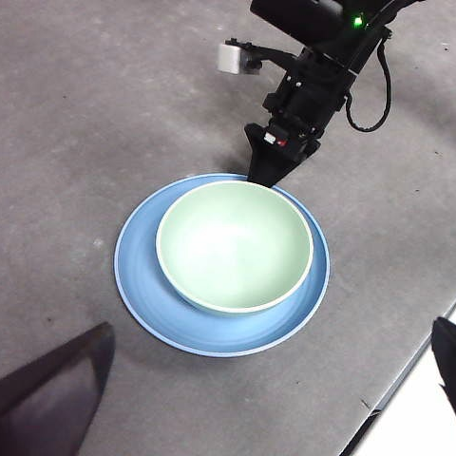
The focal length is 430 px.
The fingertips would draw even with the bowl @ (236, 248) after a forward move of 30.0 cm.
The approach depth from the fingertips to the plate @ (139, 275) is about 25.9 cm.
In this image, the plate @ (139, 275) sits on the gripper's left.
To line up with the bowl @ (236, 248), the gripper must shift left.
